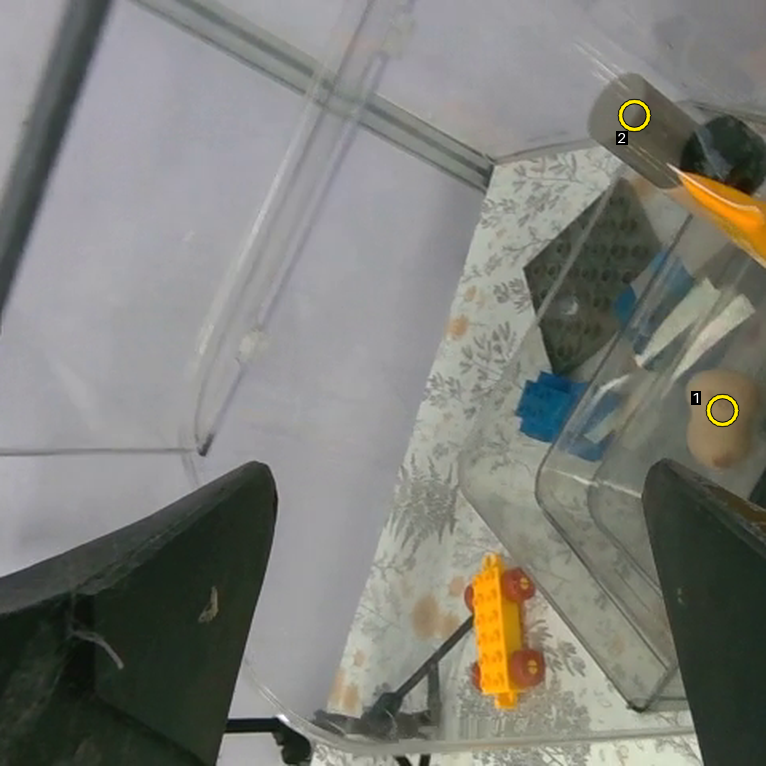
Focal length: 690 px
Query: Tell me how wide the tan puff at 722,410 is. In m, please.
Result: 0.03
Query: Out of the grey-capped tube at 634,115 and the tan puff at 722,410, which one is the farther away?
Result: tan puff
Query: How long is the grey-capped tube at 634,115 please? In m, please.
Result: 0.04
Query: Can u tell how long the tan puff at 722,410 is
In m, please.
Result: 0.05
